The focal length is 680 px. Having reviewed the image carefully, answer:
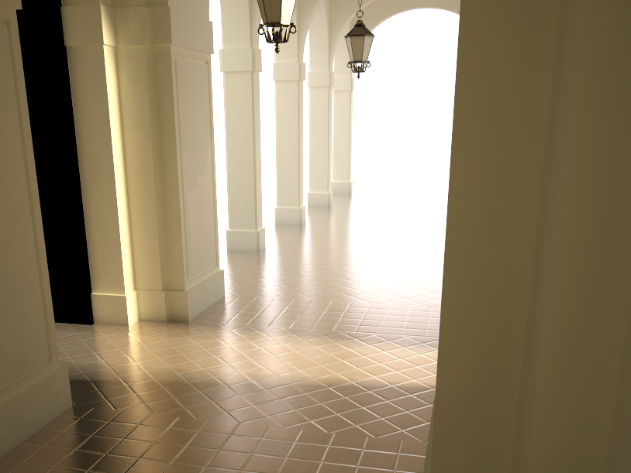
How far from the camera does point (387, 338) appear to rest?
8.63 meters

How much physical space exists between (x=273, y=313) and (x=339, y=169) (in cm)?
1622

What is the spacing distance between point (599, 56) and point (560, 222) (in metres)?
0.63

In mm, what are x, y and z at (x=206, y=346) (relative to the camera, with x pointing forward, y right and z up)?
(8297, -1354, -1359)

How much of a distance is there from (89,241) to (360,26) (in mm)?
5665

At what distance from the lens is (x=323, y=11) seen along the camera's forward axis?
2058 centimetres

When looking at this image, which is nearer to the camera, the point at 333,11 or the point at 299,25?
the point at 299,25

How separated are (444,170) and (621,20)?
34.0m

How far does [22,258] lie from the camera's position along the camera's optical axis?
5846mm

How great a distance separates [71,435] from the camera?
5.82 metres

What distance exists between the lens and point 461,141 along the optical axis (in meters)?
3.89

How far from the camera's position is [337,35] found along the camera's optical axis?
21.1 meters

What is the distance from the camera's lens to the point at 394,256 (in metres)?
13.9

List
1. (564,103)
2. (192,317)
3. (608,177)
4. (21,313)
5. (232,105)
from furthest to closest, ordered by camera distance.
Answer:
(232,105)
(192,317)
(21,313)
(564,103)
(608,177)

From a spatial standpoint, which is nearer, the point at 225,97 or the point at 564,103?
the point at 564,103

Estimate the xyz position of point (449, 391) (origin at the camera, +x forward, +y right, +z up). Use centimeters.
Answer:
(413, 83, -95)

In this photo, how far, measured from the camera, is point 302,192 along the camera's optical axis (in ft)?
60.3

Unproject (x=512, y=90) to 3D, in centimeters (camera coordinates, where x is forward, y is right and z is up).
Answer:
(380, 104, 76)

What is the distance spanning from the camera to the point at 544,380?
2997mm

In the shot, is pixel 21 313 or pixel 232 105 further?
pixel 232 105

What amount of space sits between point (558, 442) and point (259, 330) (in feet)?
20.5

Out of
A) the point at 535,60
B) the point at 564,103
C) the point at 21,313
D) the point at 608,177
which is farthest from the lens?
the point at 21,313

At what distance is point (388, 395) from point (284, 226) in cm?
1142
